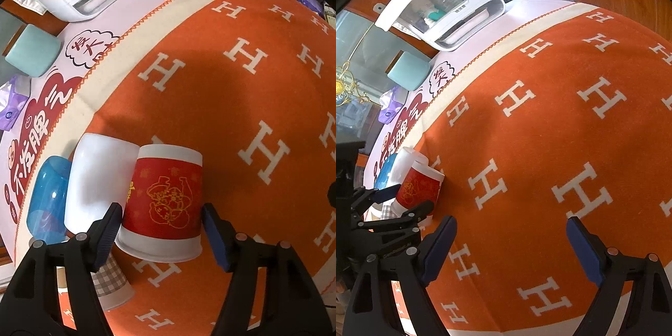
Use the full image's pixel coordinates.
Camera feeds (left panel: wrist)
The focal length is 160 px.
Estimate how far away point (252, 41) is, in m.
0.14
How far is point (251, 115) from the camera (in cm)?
14.2
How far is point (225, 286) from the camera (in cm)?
13.5
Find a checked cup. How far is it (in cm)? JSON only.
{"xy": [113, 284], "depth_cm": 12.6}
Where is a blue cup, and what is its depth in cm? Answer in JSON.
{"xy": [47, 196], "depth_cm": 13.9}
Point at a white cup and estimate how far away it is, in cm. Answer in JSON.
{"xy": [100, 178], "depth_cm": 12.4}
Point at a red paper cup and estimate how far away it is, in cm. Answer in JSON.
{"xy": [167, 202], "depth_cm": 10.0}
